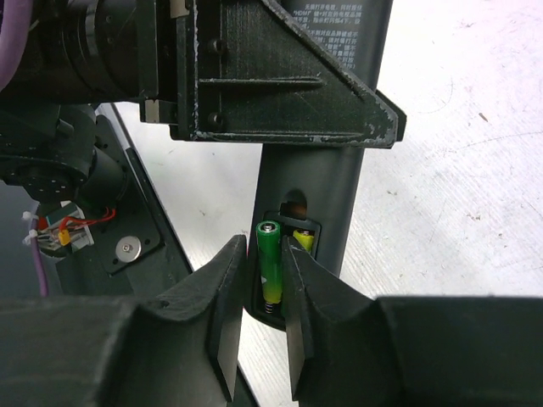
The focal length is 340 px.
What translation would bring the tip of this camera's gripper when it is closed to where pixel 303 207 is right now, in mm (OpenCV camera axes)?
(18, -17, 1)

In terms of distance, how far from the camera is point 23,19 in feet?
0.485

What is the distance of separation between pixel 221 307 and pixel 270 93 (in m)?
0.090

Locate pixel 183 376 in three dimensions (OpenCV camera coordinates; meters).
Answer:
(-0.015, 0.030, 0.057)

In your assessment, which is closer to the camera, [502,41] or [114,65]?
[114,65]

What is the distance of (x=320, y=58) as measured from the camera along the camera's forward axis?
0.414 ft

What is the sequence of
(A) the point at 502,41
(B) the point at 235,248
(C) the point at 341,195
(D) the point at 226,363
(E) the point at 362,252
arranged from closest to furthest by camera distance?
(D) the point at 226,363 < (B) the point at 235,248 < (C) the point at 341,195 < (E) the point at 362,252 < (A) the point at 502,41

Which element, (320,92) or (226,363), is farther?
(320,92)

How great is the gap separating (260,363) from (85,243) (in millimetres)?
233

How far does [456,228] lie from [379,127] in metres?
0.242

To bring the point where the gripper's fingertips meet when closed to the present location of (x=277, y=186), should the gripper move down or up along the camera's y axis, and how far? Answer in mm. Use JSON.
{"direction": "up", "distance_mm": 26}

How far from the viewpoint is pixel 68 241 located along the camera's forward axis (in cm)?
36.8

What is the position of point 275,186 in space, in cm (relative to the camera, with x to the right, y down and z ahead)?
(0.3, -0.7, 15.4)

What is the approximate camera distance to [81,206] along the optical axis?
1.197 ft

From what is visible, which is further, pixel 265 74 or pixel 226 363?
pixel 265 74

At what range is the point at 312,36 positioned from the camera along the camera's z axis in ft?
0.411

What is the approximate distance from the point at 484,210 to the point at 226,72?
0.964 ft

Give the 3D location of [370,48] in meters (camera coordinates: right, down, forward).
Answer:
(0.039, -0.059, 0.128)

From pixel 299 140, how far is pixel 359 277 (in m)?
0.221

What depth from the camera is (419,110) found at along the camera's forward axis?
363 mm

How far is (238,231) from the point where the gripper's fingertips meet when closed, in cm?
20.6

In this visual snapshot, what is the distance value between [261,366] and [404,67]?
0.357 m

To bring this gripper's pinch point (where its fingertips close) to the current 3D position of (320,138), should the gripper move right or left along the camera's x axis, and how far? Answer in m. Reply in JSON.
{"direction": "right", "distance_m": 0.023}

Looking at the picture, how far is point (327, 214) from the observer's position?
0.146 meters

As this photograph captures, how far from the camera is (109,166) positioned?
353mm

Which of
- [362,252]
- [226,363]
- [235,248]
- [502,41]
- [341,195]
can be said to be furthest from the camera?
[502,41]

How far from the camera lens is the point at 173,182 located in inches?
15.12
